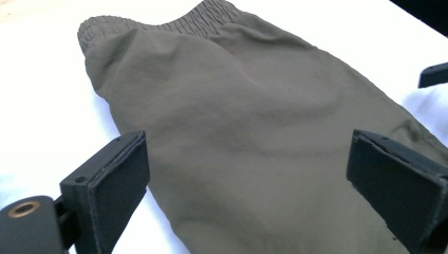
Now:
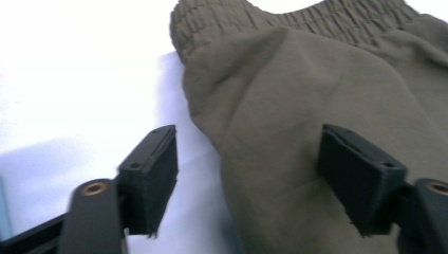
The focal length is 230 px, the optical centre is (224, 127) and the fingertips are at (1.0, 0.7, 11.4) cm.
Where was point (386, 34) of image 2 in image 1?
[222, 26]
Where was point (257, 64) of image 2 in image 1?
[124, 50]
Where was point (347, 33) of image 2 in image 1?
[202, 29]
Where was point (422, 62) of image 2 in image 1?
[249, 40]
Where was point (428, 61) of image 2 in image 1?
[252, 39]
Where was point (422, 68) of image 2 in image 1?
[251, 43]
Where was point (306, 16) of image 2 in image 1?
[177, 23]
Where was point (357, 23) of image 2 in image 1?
[207, 23]
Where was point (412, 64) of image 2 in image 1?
[244, 42]
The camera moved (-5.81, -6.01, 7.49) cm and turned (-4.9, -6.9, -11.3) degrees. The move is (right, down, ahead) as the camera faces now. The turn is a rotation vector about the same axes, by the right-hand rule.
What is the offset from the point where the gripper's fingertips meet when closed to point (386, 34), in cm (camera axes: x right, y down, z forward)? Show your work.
Match in image 1: (222, 26)
Lens distortion: small
With the camera's turn undone = (222, 26) rotated by (4.9, 6.9, 11.3) degrees = (273, 5)
Shift in x = 273 - 386 = -113 px
Pixels from centre = 273 - 224 = 49 px
Depth = (focal length · move right - pixels from centre · move ahead) / shift = (230 · (-5.81) - 49 · 7.49) / (-113) = (-1336.3 - 367.01) / (-113) = -1703.31 / (-113) = 15.1 cm
Right of the camera = (x - centre x) · depth / focal length = (386 - 224) · 15.1 / 230 = 10.6 cm
Down from the camera = (y - centre y) · depth / focal length = (34 - 127) · 15.1 / 230 = -6.1 cm
Offset = (right, down, depth) - fingertips = (10.6, -6.1, 15.1) - (1.0, 0.7, 11.4) = (9.6, -6.8, 3.7) cm
Between the fingers? no
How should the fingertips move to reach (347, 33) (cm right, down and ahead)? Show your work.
Match in image 1: (202, 29)
Lens distortion: small
With the camera's turn undone = (202, 29) rotated by (4.9, 6.9, 11.3) degrees = (252, 5)
Shift in x = 252 - 347 = -95 px
Pixels from centre = 252 - 224 = 28 px
Depth = (focal length · move right - pixels from centre · move ahead) / shift = (230 · (-5.81) - 28 · 7.49) / (-95) = (-1336.3 - 209.72) / (-95) = -1546.02 / (-95) = 16.3 cm
Right of the camera = (x - centre x) · depth / focal length = (347 - 224) · 16.3 / 230 = 8.7 cm
Down from the camera = (y - centre y) · depth / focal length = (33 - 127) · 16.3 / 230 = -6.7 cm
Offset = (right, down, depth) - fingertips = (8.7, -6.7, 16.3) - (1.0, 0.7, 11.4) = (7.7, -7.4, 4.9) cm
Between the fingers? no
